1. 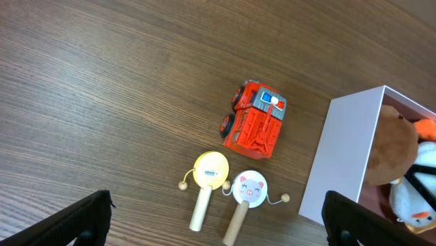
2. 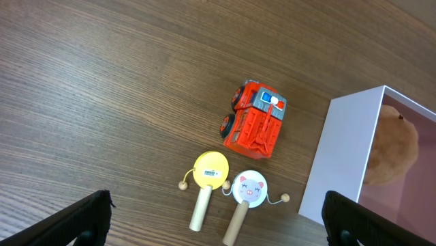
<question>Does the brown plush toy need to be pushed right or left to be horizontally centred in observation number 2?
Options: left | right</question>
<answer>left</answer>
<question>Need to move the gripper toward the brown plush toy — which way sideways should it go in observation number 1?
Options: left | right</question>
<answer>right</answer>
